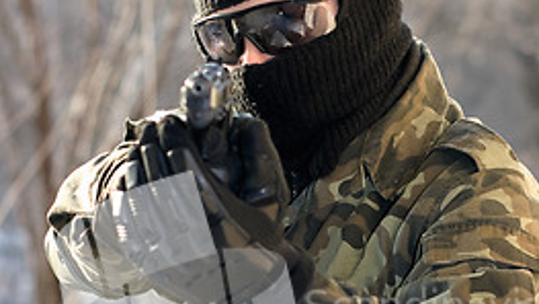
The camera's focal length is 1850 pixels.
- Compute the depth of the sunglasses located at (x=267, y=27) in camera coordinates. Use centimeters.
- It's 172.1 cm away.
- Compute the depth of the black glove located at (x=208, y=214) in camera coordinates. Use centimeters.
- Roughly 142.4 cm from the viewpoint.
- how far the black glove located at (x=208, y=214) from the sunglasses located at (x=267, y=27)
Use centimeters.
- Best guess: 35.3 cm.
